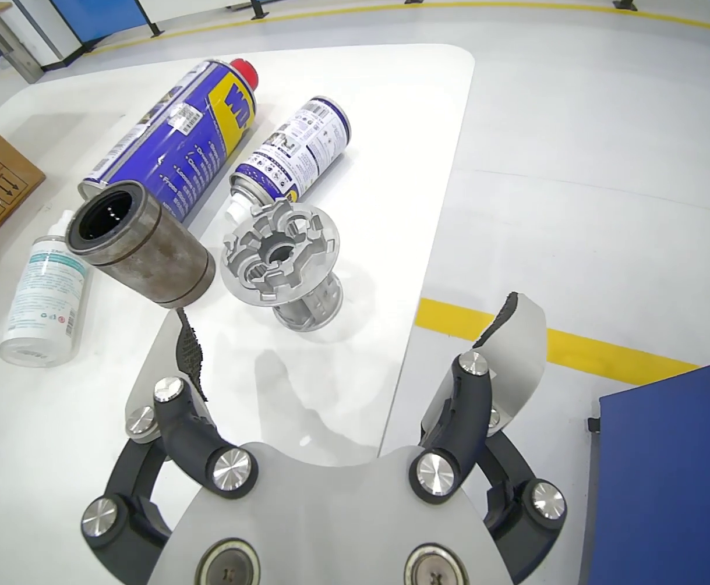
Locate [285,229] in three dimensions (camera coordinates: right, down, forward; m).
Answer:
(-0.038, -0.031, 0.140)

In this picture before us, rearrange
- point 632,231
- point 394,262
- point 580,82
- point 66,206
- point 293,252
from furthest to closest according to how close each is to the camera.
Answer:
point 580,82, point 632,231, point 66,206, point 394,262, point 293,252

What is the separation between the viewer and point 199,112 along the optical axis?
0.670 ft

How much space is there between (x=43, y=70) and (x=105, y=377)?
5.23 m

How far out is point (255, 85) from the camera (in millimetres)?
269

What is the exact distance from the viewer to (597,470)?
0.66 metres

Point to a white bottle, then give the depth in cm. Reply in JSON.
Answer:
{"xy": [43, 297], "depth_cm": 17.5}

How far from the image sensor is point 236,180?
0.18m

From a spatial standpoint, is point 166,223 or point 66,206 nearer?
point 166,223

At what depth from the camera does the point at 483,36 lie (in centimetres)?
159.2

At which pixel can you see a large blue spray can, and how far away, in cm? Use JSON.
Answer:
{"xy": [180, 147], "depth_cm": 19.3}

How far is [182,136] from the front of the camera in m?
0.19

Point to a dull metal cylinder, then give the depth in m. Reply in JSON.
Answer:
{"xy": [141, 251], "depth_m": 0.144}

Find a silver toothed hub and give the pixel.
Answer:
(284, 256)

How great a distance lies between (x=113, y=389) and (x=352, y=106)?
0.993 ft

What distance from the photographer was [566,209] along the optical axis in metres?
0.98

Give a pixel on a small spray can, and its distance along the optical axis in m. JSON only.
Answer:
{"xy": [296, 152], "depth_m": 0.186}

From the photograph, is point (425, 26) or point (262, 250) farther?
point (425, 26)

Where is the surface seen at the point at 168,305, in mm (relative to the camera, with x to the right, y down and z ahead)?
(-131, 10, 187)

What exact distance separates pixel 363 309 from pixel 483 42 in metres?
2.16

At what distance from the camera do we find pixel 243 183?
0.589 ft

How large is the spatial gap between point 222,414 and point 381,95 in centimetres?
30.2
